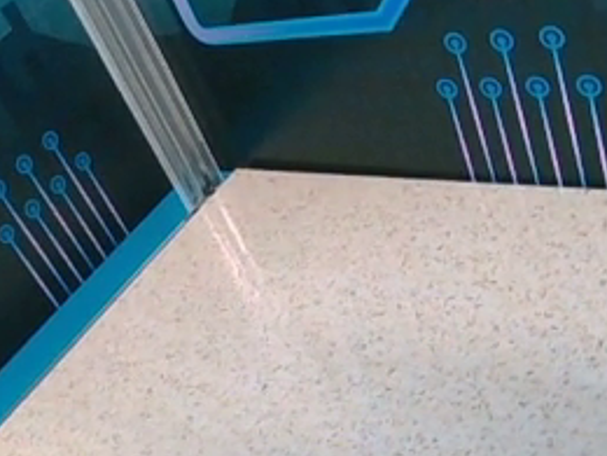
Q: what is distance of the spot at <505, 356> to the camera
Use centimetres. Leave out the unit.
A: 61.7
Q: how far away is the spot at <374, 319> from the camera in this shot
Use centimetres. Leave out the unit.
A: 69.2
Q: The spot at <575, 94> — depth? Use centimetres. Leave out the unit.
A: 68.5
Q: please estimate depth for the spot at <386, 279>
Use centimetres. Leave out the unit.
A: 72.5
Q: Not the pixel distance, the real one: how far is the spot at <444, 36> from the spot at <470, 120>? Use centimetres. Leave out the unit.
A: 7.5
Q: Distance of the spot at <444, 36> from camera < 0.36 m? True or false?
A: false
